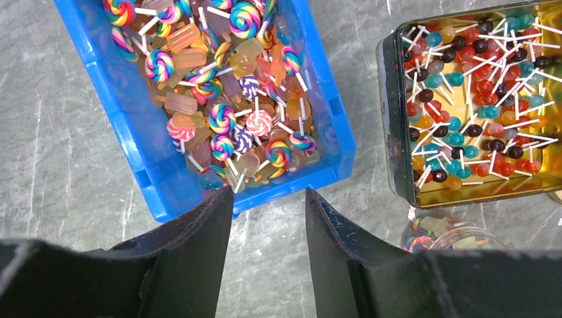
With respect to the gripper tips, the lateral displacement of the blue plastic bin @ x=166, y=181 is 8.2 centimeters left.
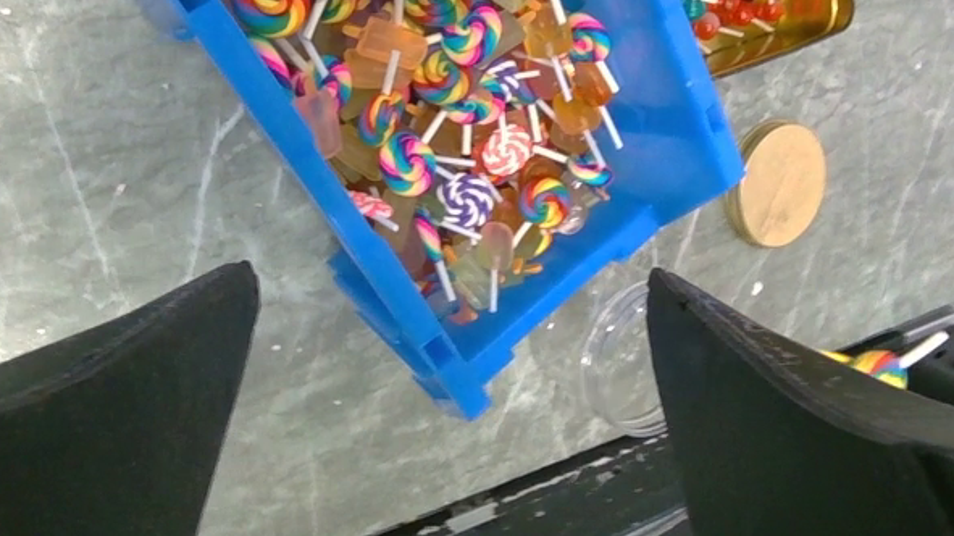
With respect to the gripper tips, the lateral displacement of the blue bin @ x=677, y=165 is 9.2 centimeters right.
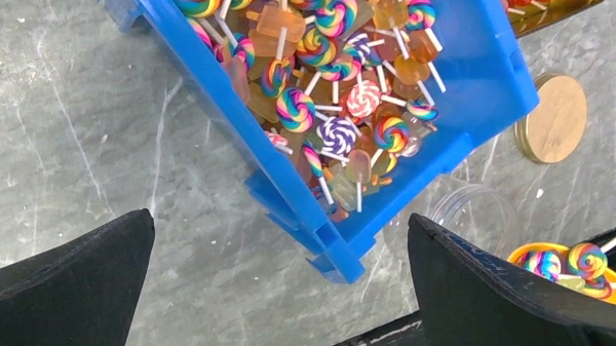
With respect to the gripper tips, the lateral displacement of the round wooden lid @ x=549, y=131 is 23.9 centimeters right.
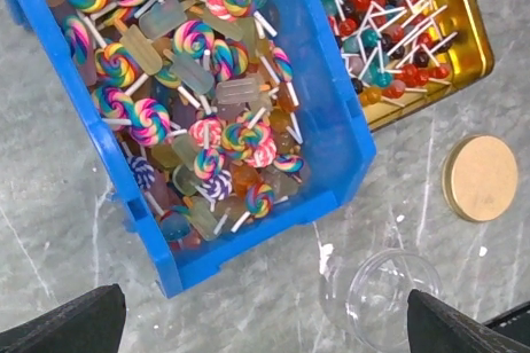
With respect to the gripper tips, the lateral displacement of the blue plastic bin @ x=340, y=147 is 4.2 centimeters right.
